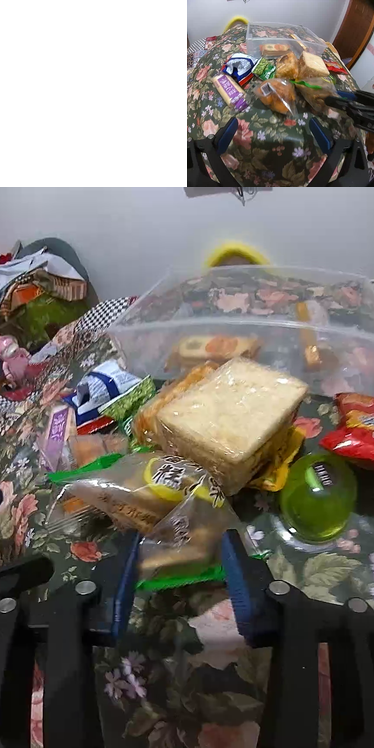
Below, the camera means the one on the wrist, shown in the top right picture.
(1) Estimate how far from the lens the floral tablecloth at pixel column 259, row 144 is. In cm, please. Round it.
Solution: 12 cm
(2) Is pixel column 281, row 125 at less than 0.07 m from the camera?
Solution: nope
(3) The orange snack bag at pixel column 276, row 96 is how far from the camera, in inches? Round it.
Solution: 5 in
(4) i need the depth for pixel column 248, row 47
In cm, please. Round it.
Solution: 19 cm
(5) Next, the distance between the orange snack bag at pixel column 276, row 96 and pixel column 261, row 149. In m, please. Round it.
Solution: 0.09 m
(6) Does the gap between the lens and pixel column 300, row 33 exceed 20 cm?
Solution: yep
